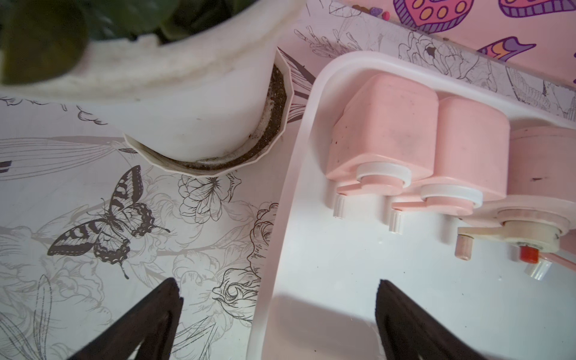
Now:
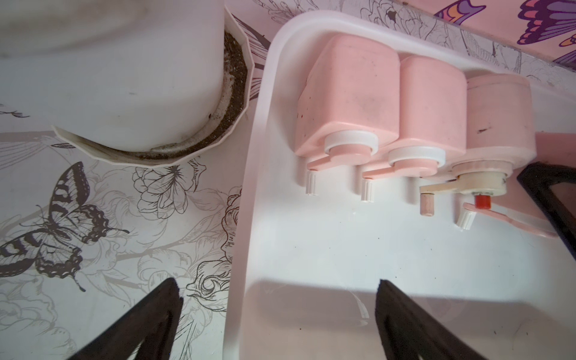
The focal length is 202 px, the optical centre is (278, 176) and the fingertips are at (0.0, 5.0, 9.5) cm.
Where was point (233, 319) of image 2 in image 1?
[259, 327]
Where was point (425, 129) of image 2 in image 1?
[462, 169]
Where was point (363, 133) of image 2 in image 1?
[397, 166]
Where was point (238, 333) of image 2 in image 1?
[260, 341]
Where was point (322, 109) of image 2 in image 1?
[358, 139]
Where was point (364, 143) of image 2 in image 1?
[397, 176]
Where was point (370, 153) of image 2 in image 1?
[402, 186]
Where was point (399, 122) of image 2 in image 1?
[434, 160]
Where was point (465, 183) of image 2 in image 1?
[510, 230]
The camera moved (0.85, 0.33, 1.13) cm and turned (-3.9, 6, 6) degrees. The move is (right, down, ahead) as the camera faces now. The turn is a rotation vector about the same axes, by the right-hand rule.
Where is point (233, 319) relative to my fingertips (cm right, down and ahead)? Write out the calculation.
In image 1: (259, 327)
Lens distortion: small
With the camera's turn undone = (259, 327) rotated by (3.9, -6, -6) degrees = (254, 310)
Parallax in x = 254 − 233 = 21 px
Pixels from centre = 254 − 278 = -24 px
Depth = (focal length × move right − pixels from centre × move ahead) / parallax = (202 × 0.85 − (-24) × 1.13) / 21 = (171.7 − (-27.12)) / 21 = 198.82 / 21 = 9.5 cm
Right of the camera ≈ -2.1 cm
Down from the camera ≈ 6.3 cm
From the fingertips = (right, down, depth) − fingertips = (-2.1, 6.3, 9.5) − (0.0, 5.0, 9.5) = (-2.1, 1.3, 0.0) cm
If I closed now, would that point be between the fingertips? maybe
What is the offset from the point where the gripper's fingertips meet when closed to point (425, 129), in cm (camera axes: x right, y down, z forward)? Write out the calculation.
In image 1: (462, 169)
Lens distortion: small, but non-square pixels can throw off triangulation
Depth ≈ 13.4 cm
Right of the camera ≈ 9.8 cm
Down from the camera ≈ -2.9 cm
From the fingertips = (right, down, depth) − fingertips = (9.8, -2.9, 13.4) − (0.0, 5.0, 9.5) = (9.8, -7.9, 3.9) cm
If I closed now, would that point be between the fingertips? no
